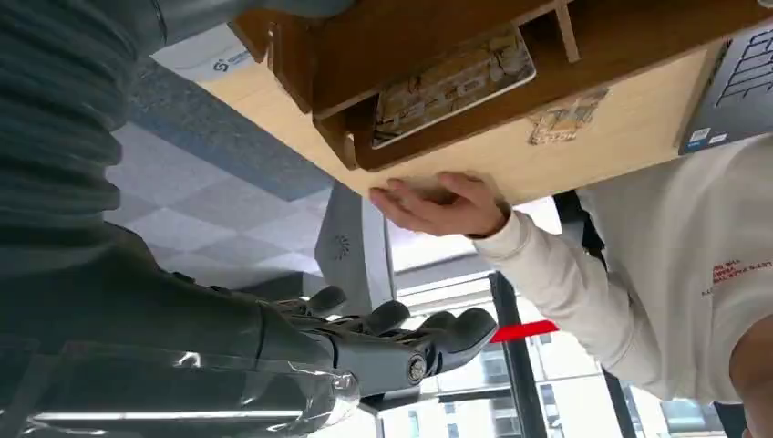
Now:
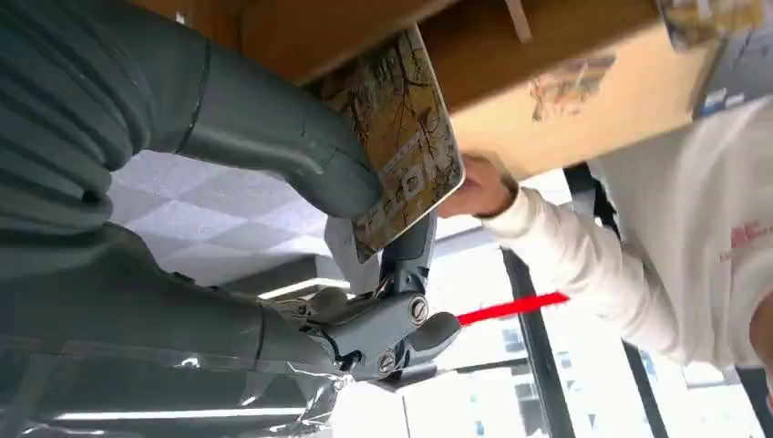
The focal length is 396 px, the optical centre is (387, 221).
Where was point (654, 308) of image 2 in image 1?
[638, 342]
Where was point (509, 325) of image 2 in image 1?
[492, 356]
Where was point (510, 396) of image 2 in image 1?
[488, 429]
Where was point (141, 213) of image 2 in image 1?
[131, 219]
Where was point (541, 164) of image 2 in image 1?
[533, 189]
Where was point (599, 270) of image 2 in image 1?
[585, 298]
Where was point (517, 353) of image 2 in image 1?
[500, 384]
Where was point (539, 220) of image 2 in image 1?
[529, 244]
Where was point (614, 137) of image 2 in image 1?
[605, 167]
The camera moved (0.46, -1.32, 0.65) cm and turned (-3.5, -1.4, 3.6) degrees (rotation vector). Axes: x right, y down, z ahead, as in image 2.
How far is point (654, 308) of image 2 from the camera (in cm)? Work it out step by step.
In image 1: (638, 342)
Lens distortion: small
Corrected for the turn = (638, 342) rotated by (3.5, 1.4, -3.6) degrees = (654, 302)
Shift in y = 302 - 308 = -6 px, too small to triangulate
Depth by eye ≈ 71.8 cm
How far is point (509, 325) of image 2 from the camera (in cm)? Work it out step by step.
In image 1: (492, 356)
Lens distortion: small
Corrected for the turn = (492, 356) rotated by (3.5, 1.4, -3.6) degrees = (508, 323)
Shift in y = 323 - 325 = -2 px, too small to triangulate
Depth by eye ≈ 360.5 cm
